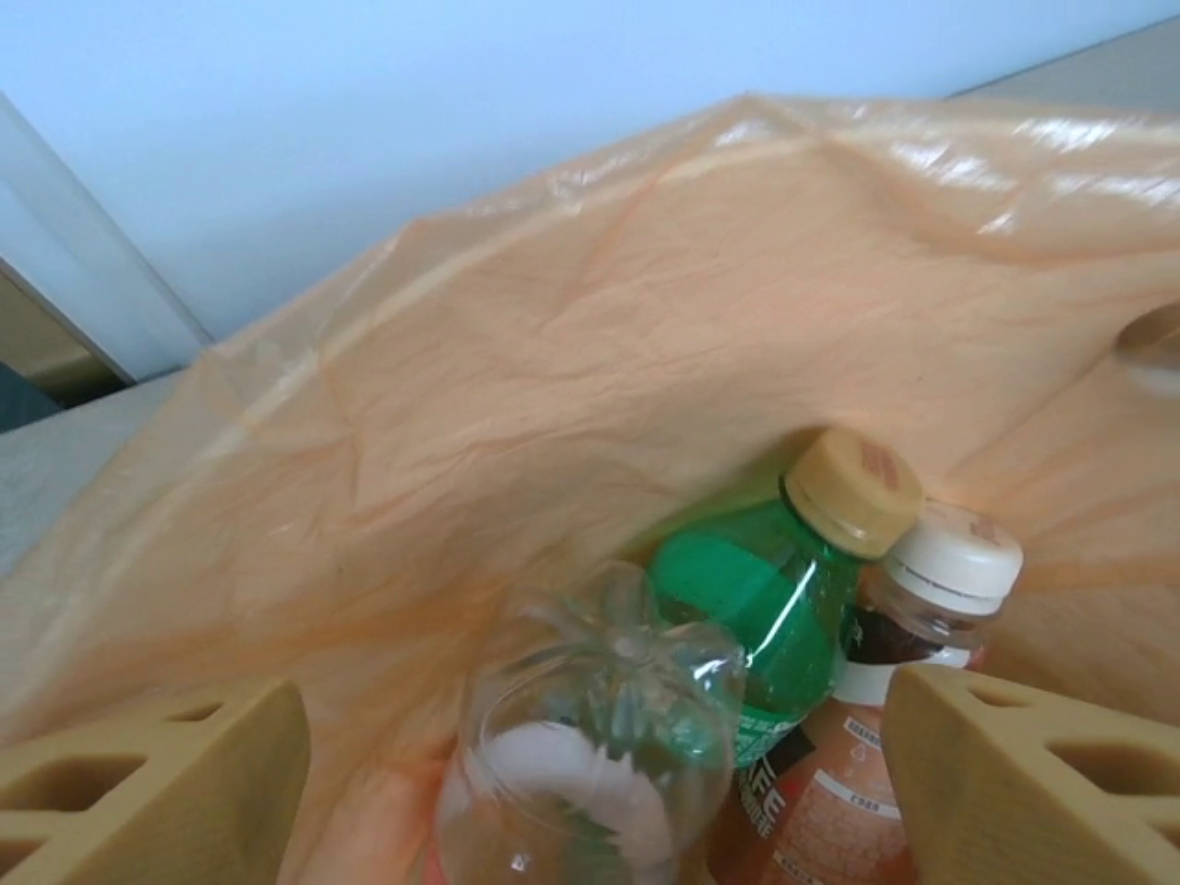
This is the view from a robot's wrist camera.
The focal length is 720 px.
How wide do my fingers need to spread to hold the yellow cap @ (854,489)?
About 3.0 centimeters.

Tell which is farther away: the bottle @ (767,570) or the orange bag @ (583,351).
The bottle.

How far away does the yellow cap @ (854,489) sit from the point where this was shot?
About 17.0 centimeters.

